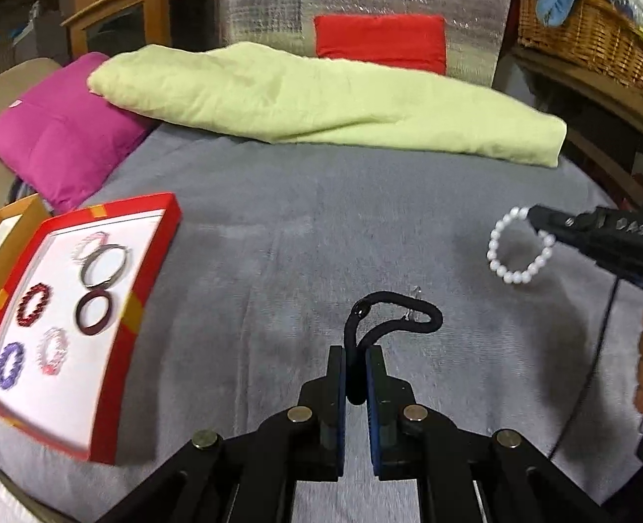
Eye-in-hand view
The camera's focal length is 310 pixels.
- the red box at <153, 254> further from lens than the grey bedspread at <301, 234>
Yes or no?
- No
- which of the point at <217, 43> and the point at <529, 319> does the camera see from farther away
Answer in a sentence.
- The point at <217, 43>, it's more distant.
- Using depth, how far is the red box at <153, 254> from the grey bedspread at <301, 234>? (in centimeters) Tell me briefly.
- 14.8 cm
